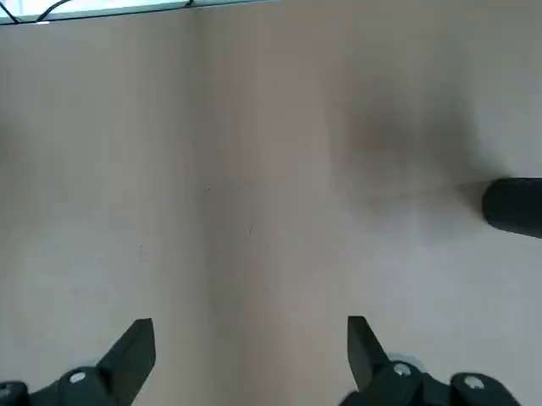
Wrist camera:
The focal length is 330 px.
The camera depth at the spot at pixel (336, 23) is 550 mm.
The range from the camera to the spot at pixel (510, 132) is 574 mm.
The camera sees the spot at pixel (115, 132) at a depth of 554 mm.
As the crow flies, the spot at pixel (510, 132) to the spot at pixel (231, 43) is 509 mm.
The spot at pixel (417, 361) has a depth from the camera of 602 mm.
